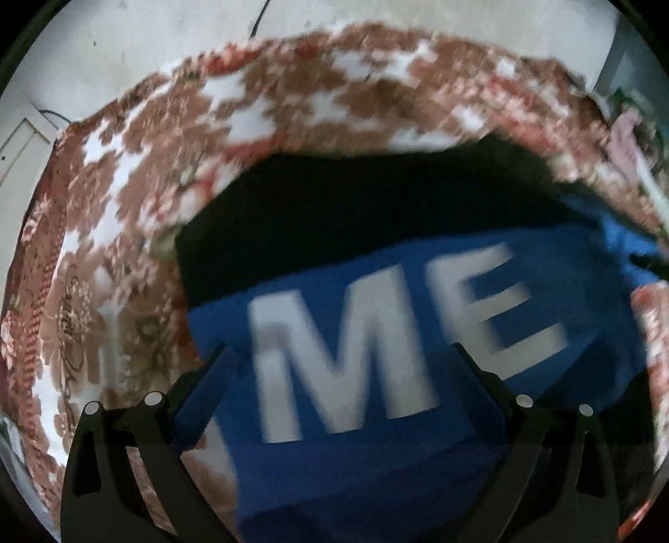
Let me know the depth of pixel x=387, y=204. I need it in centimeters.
20 cm

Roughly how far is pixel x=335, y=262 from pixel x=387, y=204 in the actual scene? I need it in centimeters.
6 cm

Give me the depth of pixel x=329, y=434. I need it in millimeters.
132 mm

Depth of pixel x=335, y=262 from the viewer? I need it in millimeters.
183 mm

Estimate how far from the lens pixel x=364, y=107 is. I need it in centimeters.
34 cm

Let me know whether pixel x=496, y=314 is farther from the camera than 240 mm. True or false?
false

